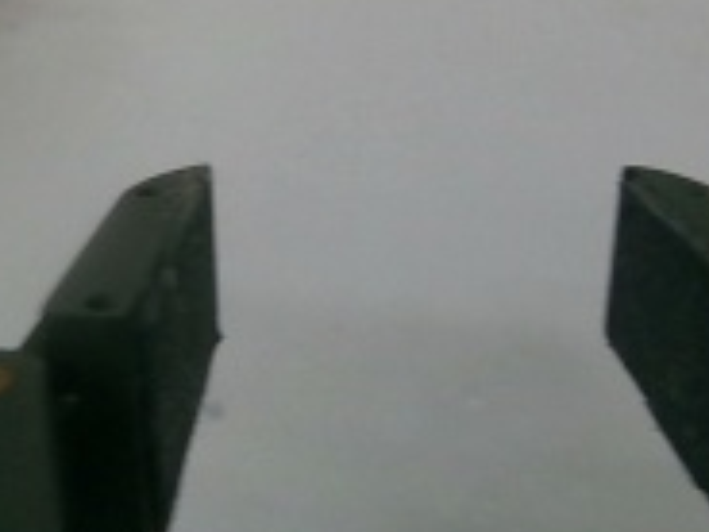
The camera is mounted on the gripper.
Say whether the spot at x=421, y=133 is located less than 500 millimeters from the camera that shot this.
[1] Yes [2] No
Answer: [1] Yes
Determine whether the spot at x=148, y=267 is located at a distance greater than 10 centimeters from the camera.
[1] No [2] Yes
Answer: [1] No
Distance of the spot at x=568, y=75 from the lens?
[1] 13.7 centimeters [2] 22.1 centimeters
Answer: [2] 22.1 centimeters
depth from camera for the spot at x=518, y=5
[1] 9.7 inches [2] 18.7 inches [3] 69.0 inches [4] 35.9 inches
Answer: [1] 9.7 inches
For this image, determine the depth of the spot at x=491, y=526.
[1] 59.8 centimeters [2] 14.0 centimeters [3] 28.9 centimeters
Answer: [2] 14.0 centimeters
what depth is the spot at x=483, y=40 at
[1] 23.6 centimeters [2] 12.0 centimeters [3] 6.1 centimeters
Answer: [1] 23.6 centimeters
